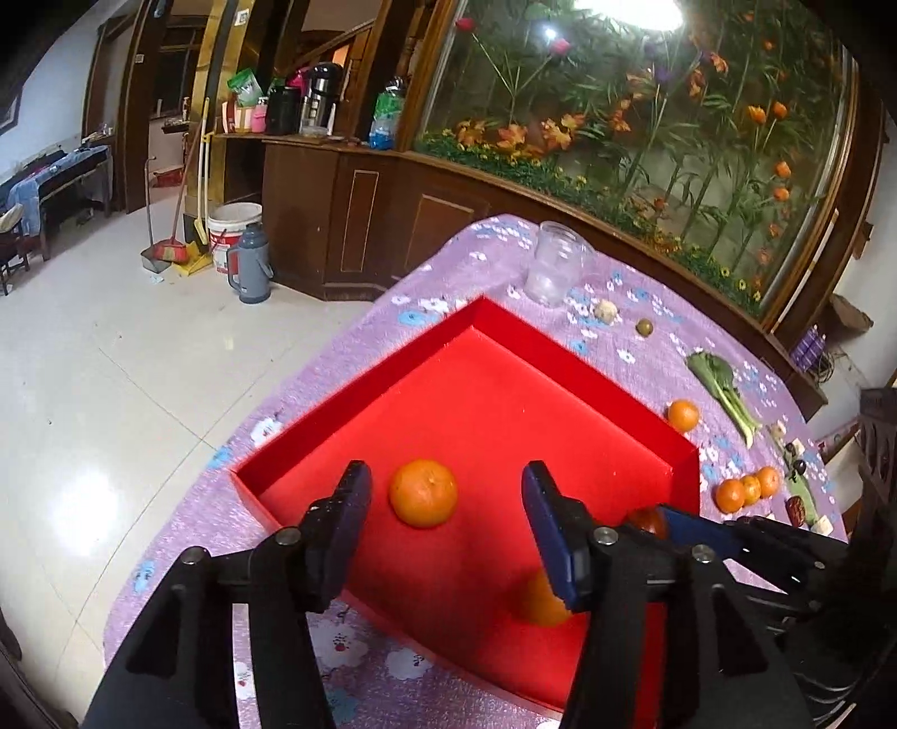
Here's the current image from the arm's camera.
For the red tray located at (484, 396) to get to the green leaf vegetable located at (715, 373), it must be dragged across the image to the right.
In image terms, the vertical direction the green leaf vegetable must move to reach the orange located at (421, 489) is down.
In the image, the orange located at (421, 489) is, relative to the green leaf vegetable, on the left.
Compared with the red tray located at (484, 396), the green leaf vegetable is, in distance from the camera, farther.
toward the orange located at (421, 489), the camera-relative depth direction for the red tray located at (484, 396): closer
